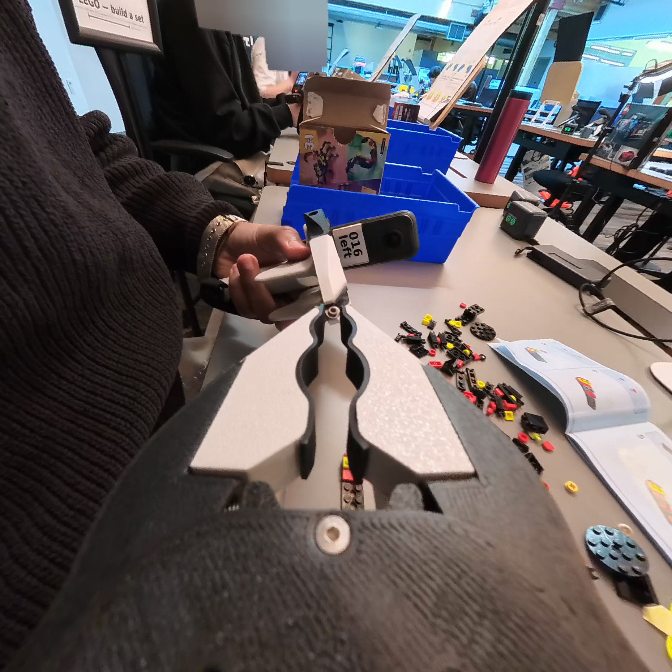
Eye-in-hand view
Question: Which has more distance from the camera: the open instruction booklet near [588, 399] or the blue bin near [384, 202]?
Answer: The blue bin.

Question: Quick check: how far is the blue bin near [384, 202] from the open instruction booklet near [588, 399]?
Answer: The distance is about 33.9 cm.

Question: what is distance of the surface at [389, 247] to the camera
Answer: I'd say 28.3 cm.

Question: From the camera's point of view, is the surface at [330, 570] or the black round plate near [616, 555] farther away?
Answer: The black round plate near [616, 555], it's more distant.

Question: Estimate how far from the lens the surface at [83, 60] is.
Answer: Its depth is about 93.7 cm.

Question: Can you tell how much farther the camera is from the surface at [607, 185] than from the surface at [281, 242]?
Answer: That's about 150.7 cm.

